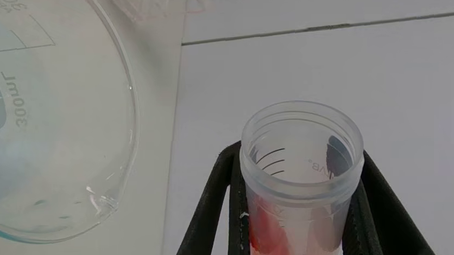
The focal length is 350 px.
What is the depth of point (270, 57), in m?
0.395
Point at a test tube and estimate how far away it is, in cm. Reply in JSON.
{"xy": [302, 144], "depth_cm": 12.4}
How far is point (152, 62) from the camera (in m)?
0.357
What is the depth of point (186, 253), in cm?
8.2
